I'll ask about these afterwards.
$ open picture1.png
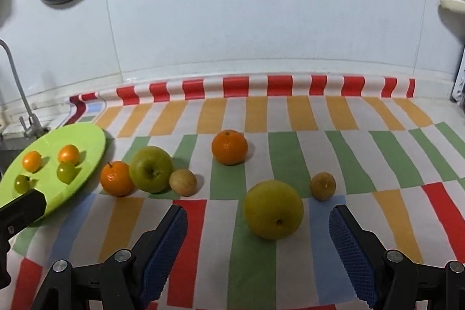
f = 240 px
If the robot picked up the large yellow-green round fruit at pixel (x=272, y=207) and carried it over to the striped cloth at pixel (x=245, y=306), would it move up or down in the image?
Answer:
down
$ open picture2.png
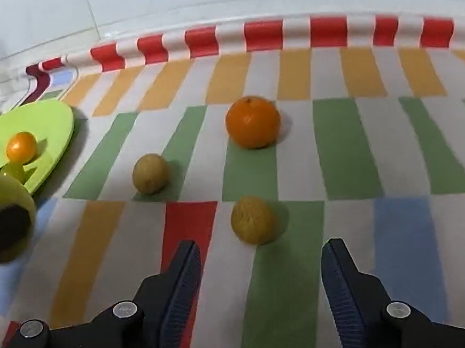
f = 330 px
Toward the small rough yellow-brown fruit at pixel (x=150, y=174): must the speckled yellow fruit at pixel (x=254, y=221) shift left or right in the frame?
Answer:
left
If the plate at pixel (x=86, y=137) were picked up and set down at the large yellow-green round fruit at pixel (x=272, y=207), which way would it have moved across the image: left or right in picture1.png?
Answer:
right
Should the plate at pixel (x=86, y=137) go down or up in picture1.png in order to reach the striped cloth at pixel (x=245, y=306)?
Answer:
down
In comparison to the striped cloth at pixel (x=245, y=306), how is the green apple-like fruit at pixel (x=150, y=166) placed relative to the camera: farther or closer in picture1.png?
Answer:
farther
